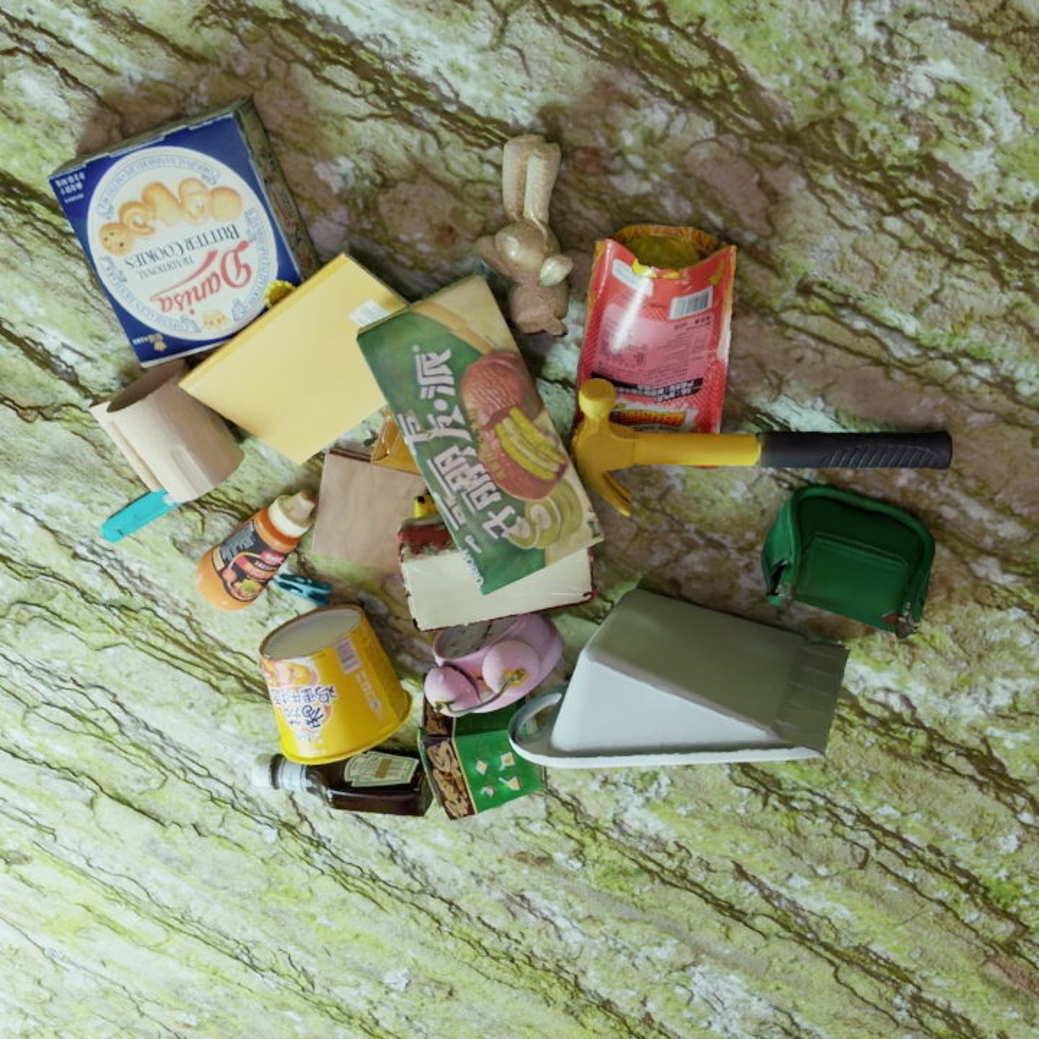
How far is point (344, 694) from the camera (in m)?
1.230
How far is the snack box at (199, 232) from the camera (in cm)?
110.7
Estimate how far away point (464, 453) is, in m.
1.041
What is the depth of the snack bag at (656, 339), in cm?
106.3
